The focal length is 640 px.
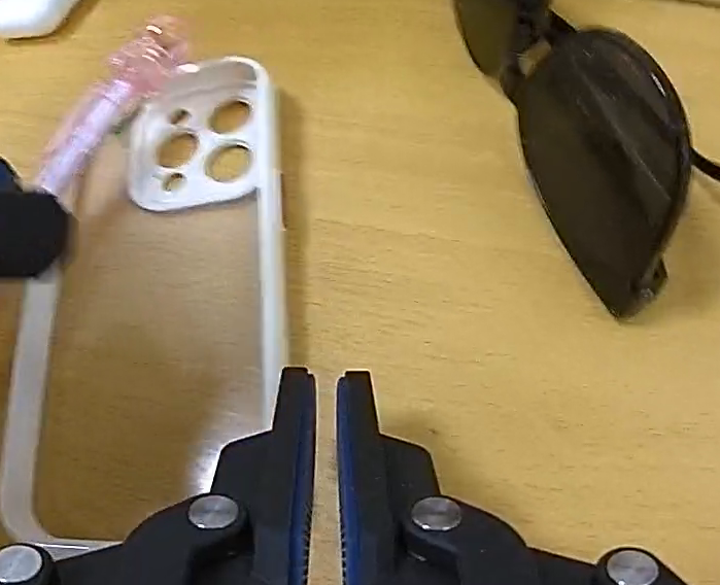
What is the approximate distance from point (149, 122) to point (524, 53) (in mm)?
123

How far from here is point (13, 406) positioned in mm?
157

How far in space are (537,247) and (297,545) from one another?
105mm

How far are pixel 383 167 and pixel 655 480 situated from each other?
111 millimetres

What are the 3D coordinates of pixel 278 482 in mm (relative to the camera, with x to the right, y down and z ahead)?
(-12, 29, 92)

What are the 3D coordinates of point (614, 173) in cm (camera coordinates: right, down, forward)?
(5.6, -2.5, 13.1)

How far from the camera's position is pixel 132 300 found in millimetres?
170

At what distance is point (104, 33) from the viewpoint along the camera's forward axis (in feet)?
0.779

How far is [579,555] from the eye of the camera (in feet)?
0.400

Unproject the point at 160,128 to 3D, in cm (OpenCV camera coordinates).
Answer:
(-6.6, -5.4, 19.8)

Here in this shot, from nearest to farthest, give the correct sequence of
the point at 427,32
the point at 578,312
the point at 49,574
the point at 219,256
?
1. the point at 49,574
2. the point at 578,312
3. the point at 219,256
4. the point at 427,32

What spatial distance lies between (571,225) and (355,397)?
0.238 ft

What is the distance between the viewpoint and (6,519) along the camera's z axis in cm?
14.0

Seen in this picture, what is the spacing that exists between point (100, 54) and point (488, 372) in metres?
0.196

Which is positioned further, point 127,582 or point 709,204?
point 709,204

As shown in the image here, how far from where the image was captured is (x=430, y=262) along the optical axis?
0.162 m

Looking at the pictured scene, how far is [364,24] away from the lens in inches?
8.31

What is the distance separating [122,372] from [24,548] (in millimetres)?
92

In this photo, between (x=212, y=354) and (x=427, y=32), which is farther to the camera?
(x=427, y=32)

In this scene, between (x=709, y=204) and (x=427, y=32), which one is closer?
(x=709, y=204)

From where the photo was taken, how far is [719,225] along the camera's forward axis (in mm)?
153

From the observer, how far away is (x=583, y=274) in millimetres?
153

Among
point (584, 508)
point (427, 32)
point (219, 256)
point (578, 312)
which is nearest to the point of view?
point (584, 508)
